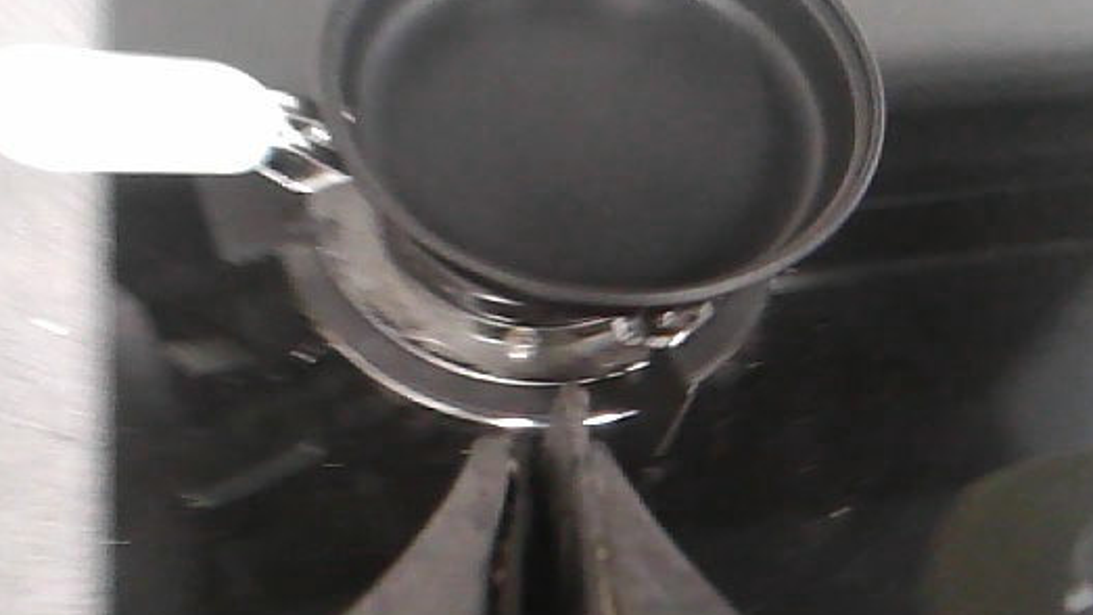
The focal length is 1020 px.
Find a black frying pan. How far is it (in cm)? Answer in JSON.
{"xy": [594, 90], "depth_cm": 34.2}
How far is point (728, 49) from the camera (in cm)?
35.2
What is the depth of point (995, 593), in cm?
31.5
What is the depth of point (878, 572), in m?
0.32
